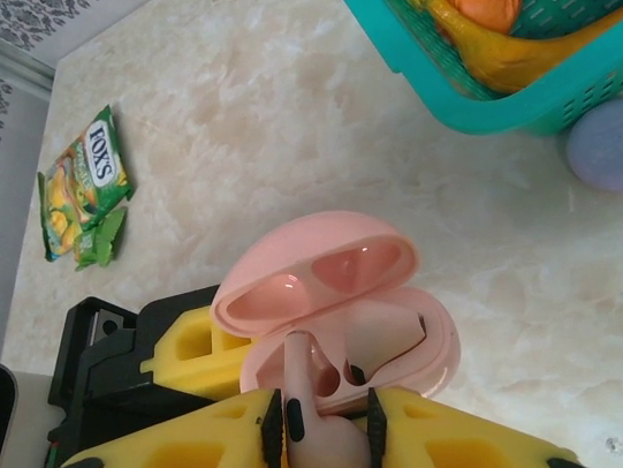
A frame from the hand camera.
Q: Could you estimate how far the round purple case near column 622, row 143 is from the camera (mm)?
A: 226 mm.
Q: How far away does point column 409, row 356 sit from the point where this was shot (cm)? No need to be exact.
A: 9 cm.
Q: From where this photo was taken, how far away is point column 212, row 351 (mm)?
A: 124 mm.
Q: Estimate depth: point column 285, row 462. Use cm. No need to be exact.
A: 9 cm.
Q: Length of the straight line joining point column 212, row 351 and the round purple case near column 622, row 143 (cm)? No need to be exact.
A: 23 cm.
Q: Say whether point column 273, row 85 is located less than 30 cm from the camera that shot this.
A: No.
